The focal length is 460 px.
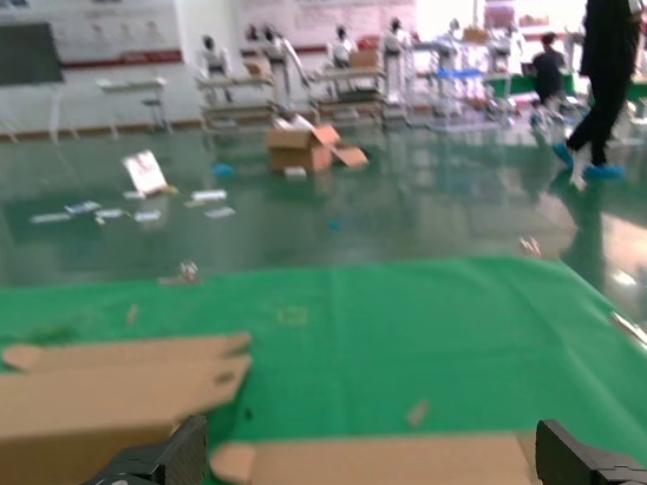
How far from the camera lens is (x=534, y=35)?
19.854 feet

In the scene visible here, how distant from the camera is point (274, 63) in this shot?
6240 mm

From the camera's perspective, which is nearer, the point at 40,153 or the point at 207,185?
the point at 207,185

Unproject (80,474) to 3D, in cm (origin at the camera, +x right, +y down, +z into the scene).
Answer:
(-21.1, 20.2, 41.3)

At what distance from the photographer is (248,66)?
618.1cm

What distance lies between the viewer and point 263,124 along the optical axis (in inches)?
257.80

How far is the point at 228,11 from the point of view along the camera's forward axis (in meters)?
5.933

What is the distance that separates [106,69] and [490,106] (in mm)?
5185

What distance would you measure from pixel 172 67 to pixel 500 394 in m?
6.538

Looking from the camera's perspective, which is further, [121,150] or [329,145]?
[121,150]

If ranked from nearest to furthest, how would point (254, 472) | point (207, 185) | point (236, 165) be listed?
point (254, 472), point (207, 185), point (236, 165)

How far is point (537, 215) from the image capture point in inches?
131.44

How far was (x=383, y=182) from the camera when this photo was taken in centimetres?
421.8

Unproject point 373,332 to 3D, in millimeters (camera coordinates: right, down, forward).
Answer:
(65, 115, 597)

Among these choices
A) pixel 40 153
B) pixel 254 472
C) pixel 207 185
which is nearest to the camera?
pixel 254 472

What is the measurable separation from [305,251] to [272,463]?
2445mm

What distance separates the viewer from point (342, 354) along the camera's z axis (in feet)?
1.834

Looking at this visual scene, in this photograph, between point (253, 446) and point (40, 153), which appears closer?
point (253, 446)

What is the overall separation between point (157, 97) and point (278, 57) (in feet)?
5.587

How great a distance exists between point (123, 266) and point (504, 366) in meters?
2.623

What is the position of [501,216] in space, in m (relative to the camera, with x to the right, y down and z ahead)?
(1.317, -0.192, 3.367)

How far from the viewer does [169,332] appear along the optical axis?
635mm

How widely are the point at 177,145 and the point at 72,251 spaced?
3.138 m
